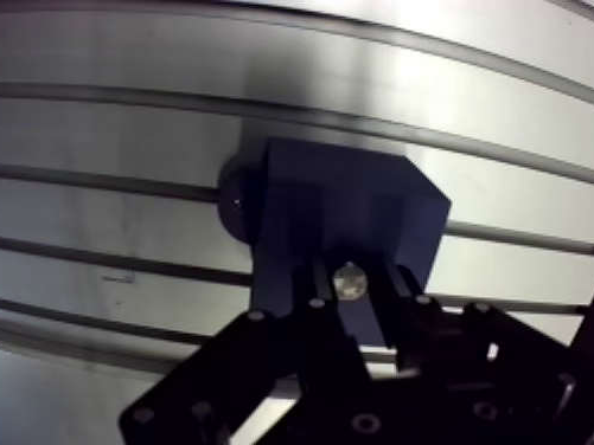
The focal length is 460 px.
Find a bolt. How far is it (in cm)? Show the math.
Position in the image: (347, 278)
Opposite edges: (350, 262), (350, 300)
Apparent size = 300 - 262 = 38 px
Real size ≈ 1.5 cm
Depth = focal length * real size / apparent size = 460 * 1.5 / 38 = 18.2 cm
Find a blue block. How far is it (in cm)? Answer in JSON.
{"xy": [346, 219], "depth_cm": 17.7}
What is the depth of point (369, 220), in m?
0.177
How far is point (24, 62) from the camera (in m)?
0.214
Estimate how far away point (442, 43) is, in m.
0.219
